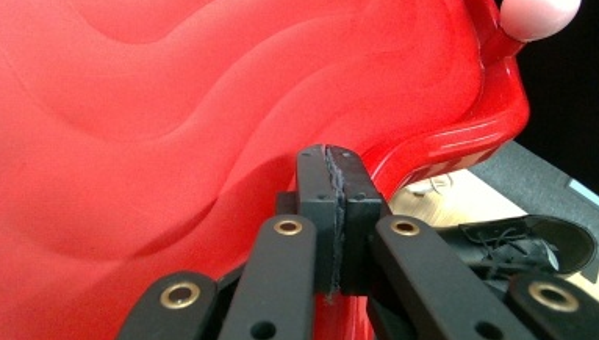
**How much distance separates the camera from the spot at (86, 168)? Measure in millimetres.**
87

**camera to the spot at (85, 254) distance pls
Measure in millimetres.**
86

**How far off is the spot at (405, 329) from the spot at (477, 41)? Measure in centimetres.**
17.3

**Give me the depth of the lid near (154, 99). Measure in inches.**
3.9

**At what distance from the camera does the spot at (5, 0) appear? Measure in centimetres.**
7.8

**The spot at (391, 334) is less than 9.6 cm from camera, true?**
Yes.

